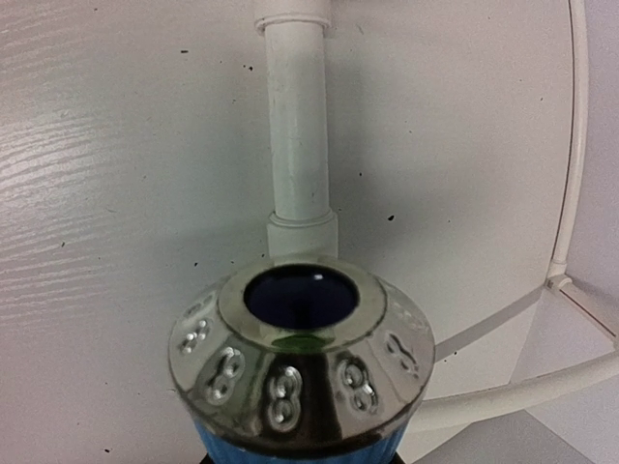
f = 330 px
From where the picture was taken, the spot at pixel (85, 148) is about 12 centimetres away.
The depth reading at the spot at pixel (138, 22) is 11 centimetres.
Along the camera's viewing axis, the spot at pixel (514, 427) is 42 centimetres out.
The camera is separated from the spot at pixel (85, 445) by 16 centimetres.
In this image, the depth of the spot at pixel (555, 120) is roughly 28 centimetres.
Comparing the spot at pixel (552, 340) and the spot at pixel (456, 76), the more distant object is the spot at pixel (552, 340).
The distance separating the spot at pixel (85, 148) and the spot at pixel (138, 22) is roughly 6 centimetres.
